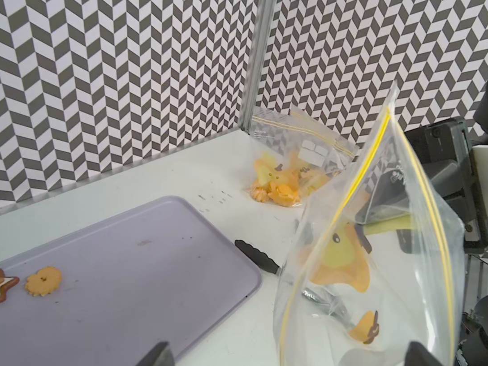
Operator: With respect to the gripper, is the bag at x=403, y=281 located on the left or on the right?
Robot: It's right for the bag at x=403, y=281.
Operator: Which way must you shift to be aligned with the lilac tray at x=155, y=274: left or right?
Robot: Hmm, left.
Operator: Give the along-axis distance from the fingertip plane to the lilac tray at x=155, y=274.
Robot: 0.308 m ahead.
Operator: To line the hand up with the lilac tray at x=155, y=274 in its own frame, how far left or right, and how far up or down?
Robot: Go 0.188 m to the left and 0.267 m down.
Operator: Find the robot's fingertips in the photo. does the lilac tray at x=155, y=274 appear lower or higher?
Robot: In the photo, the lilac tray at x=155, y=274 appears higher than the robot's fingertips.
